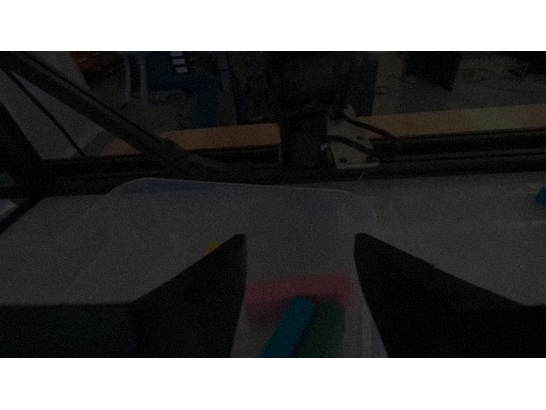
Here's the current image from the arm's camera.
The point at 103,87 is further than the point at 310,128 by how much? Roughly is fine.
2.89 meters
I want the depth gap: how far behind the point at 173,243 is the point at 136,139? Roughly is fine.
0.05 meters
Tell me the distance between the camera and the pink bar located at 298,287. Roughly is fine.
0.19 meters
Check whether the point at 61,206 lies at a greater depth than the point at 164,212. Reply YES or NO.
YES
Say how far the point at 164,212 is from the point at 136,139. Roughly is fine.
0.12 meters
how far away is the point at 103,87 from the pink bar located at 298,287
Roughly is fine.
3.87 meters
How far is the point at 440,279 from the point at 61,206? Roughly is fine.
0.43 meters
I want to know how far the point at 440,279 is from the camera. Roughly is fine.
0.07 meters
